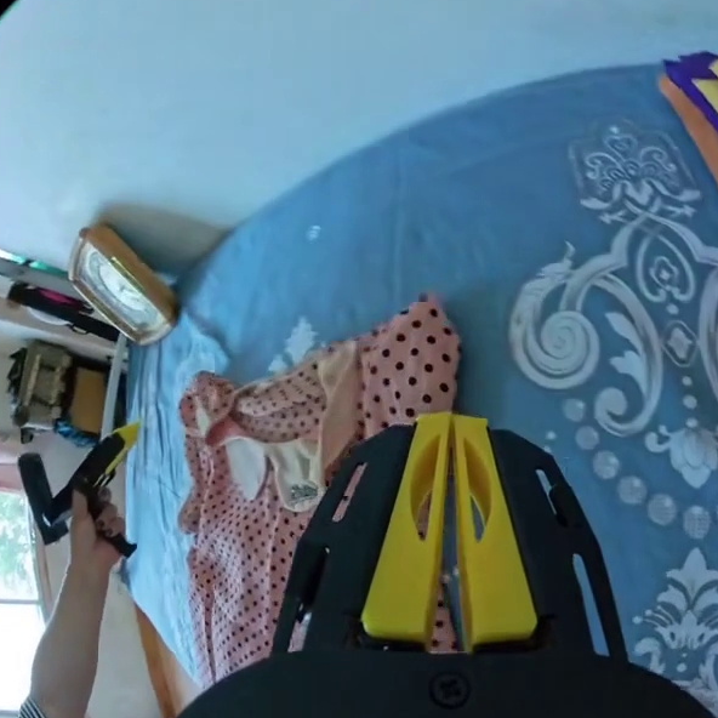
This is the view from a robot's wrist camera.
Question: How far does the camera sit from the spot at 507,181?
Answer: 33.6 centimeters

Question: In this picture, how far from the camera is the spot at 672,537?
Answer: 14.4 centimeters

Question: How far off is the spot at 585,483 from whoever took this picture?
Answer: 20.4 centimeters

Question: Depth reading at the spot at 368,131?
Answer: 54.1 centimeters

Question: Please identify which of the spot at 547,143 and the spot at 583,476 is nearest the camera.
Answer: the spot at 583,476

